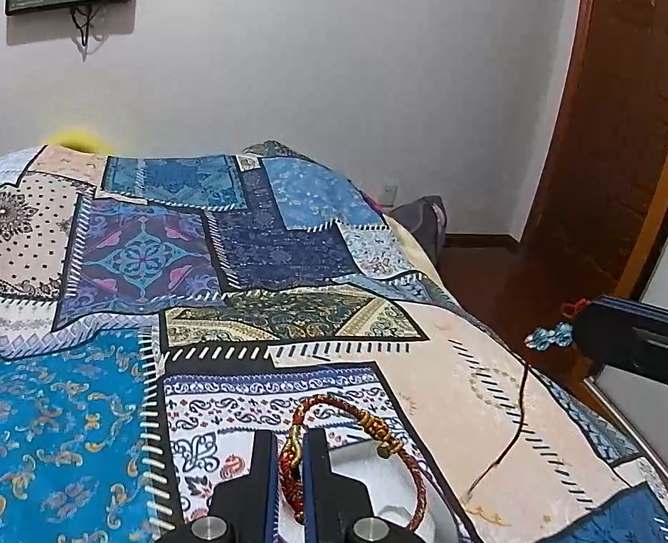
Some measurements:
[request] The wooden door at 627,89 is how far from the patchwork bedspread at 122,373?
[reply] Around 2097mm.
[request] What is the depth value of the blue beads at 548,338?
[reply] It's roughly 143mm from the lens.
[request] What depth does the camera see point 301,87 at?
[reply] It's about 1469mm away.
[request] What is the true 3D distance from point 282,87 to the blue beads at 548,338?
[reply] About 1485mm.
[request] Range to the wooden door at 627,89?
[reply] Its depth is about 1491mm.
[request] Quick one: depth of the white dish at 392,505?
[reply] Its depth is about 208mm.
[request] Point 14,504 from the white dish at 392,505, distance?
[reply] Roughly 218mm in a straight line.
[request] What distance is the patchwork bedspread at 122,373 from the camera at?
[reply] Looks like 312mm.
